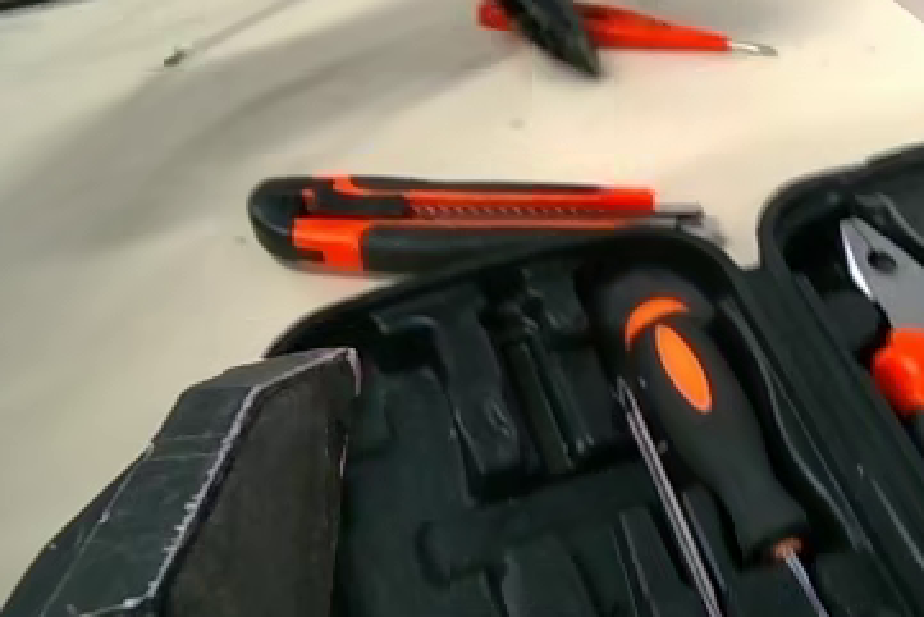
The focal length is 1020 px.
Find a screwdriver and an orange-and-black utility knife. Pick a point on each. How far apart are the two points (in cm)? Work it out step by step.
Screwdriver: at (684, 382), depth: about 25.8 cm
Orange-and-black utility knife: at (349, 224), depth: about 31.7 cm
Gap in the image plane: about 11.1 cm
Depth gap = 31.7 - 25.8 = 5.9 cm
Straight-line distance = sqrt(gap in the image plane^2 + depth gap^2) = sqrt(11.1^2 + 5.9^2) = 12.6 cm
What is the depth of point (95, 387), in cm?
29.8
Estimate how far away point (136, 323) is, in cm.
31.4
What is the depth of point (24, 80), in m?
0.401
